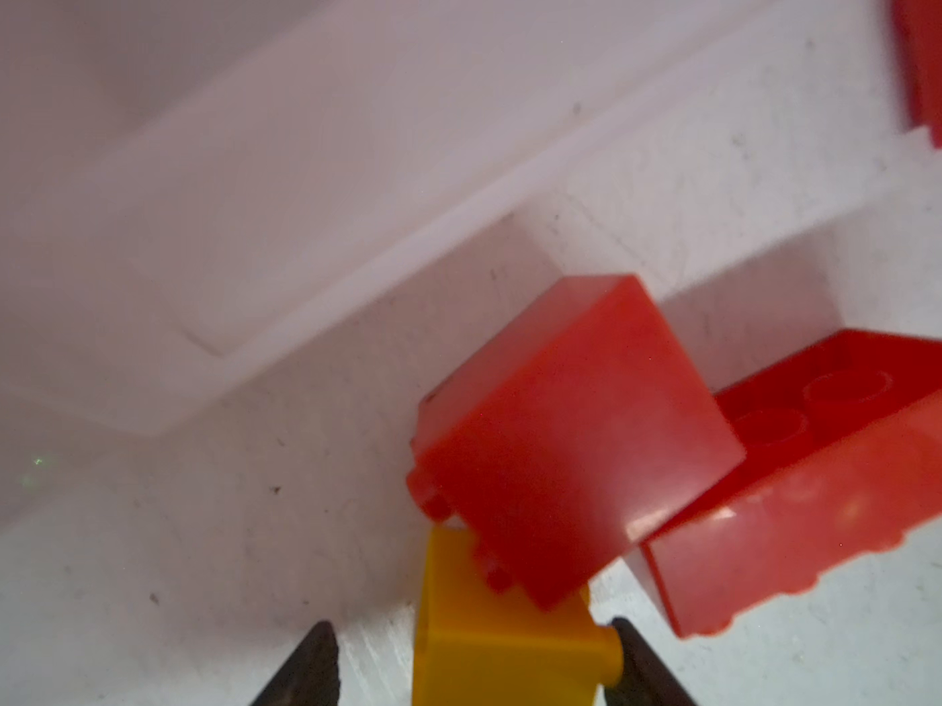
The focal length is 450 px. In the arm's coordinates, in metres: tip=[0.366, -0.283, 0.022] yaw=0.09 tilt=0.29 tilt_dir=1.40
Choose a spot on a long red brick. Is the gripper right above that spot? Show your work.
Long red brick: at (864, 480)
Going straight down, the gripper lands at: (461, 656)
Offset right in the image ≈ 0.060 m
Offset up in the image ≈ 0.043 m
Image right, in the arm's axes = (cos(yaw), sin(yaw)) = (cos(0.09), sin(0.09)) = (0.996, 0.090)
Image up, in the arm's axes = (-sin(yaw), cos(yaw)) = (-0.090, 0.996)
Move = offset right × image right + offset up × image up = 0.060 × (0.996, 0.090) + 0.043 × (-0.090, 0.996) = (0.056, 0.048) m
New position = tip + move = (0.366, -0.283) + (0.056, 0.048) = (0.422, -0.235) m
Distance to move = √(0.056² + 0.048²) = 0.074 m
Lined up (within 0.02 m)? 0.074 ≥ 0.02, so no
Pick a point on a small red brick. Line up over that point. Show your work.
Small red brick: at (576, 432)
Going straight down, the gripper lands at: (461, 656)
Offset right in the image ≈ 0.015 m
Offset up in the image ≈ 0.051 m
Image right, in the arm's axes = (cos(yaw), sin(yaw)) = (cos(0.09), sin(0.09)) = (0.996, 0.090)
Image up, in the arm's axes = (-sin(yaw), cos(yaw)) = (-0.090, 0.996)
Move = offset right × image right + offset up × image up = 0.015 × (0.996, 0.090) + 0.051 × (-0.090, 0.996) = (0.010, 0.052) m
New position = tip + move = (0.366, -0.283) + (0.010, 0.052) = (0.376, -0.231) m
Distance to move = √(0.010² + 0.052²) = 0.053 m
Lined up already (within 0.02 m)? 0.053 ≥ 0.02, so no
